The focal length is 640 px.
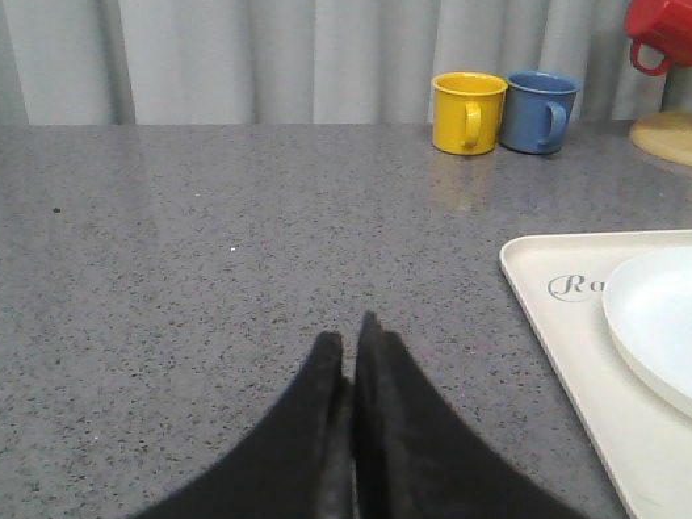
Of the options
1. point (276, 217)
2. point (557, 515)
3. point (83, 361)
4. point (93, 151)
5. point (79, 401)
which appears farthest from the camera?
point (93, 151)

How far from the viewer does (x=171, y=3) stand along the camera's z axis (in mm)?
660

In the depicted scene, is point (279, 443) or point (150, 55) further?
point (150, 55)

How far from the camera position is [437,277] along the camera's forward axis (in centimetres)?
46.3

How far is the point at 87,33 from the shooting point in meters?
0.679

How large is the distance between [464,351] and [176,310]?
0.188m

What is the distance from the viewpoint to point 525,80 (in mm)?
669

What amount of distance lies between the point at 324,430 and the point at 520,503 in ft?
0.087

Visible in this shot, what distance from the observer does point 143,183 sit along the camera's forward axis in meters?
0.597

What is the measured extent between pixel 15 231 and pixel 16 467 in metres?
0.254

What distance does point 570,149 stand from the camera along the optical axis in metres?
0.679

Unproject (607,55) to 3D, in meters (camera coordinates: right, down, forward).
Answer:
(0.301, -0.234, 0.729)

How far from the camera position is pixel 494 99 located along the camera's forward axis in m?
0.624

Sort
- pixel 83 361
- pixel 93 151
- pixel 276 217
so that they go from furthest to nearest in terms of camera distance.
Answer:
1. pixel 93 151
2. pixel 276 217
3. pixel 83 361

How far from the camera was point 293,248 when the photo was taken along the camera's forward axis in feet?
1.630

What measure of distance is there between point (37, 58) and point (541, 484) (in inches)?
25.53

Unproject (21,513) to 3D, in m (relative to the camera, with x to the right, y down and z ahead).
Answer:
(-0.145, 0.113, 0.300)

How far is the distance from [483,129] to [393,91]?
143 mm

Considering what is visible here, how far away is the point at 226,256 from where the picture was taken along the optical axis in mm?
487

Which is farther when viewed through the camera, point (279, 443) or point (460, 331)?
point (460, 331)

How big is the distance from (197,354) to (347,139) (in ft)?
1.224

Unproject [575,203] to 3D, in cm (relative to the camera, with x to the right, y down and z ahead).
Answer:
(20.5, -5.0, 56.9)

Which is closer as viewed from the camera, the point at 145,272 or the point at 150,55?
the point at 145,272
